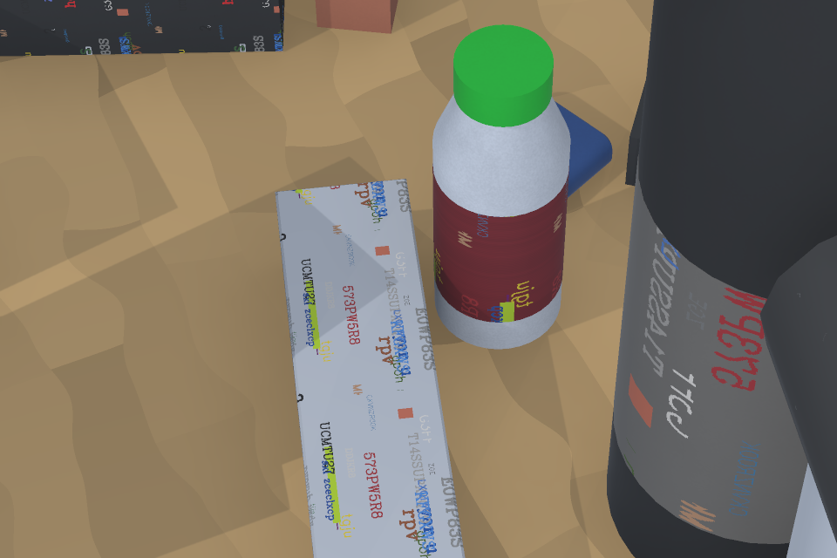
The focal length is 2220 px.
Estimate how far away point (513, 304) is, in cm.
72.2
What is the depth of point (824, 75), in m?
0.495
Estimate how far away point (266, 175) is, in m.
0.790
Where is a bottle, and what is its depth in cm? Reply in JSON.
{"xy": [500, 191], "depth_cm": 67.7}
